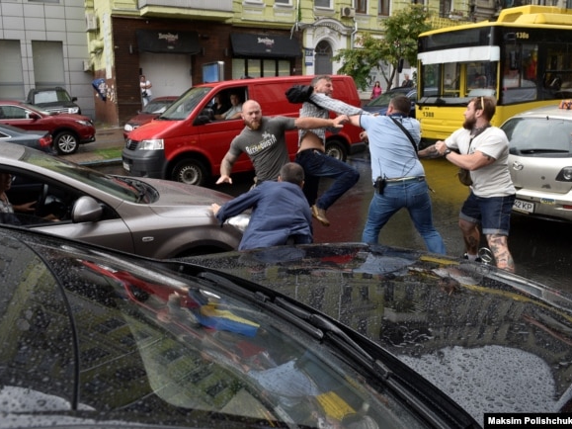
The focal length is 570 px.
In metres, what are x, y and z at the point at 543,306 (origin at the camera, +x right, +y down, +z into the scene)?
(1.14, 0.41, 2.49)

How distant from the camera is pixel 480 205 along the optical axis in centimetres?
520

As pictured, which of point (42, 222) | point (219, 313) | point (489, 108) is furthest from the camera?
point (489, 108)

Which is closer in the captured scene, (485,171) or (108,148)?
(485,171)

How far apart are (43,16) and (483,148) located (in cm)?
2430

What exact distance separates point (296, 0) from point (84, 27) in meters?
9.52

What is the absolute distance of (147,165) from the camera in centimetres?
1013

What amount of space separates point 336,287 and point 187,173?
26.9 feet

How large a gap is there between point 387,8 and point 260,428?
28.8m

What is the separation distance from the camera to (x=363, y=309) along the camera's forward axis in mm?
2437

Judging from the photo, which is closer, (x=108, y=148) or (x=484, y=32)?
(x=484, y=32)

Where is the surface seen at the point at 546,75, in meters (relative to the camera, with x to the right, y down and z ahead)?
(5.90, -3.14, 12.76)

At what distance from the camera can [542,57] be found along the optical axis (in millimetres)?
12635

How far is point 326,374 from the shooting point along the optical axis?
1.88 metres

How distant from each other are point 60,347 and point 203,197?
3.80 m

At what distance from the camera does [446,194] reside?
9.93 m

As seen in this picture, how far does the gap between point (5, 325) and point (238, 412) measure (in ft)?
1.97

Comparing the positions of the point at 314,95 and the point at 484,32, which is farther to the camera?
the point at 484,32

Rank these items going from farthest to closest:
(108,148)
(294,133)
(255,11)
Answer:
(255,11) > (108,148) > (294,133)

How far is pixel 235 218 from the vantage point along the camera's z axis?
4889 mm

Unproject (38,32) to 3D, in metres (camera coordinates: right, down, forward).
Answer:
(-10.55, -7.76, 24.45)

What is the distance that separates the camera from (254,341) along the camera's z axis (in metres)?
1.97

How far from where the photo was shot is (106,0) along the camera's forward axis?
22660 mm
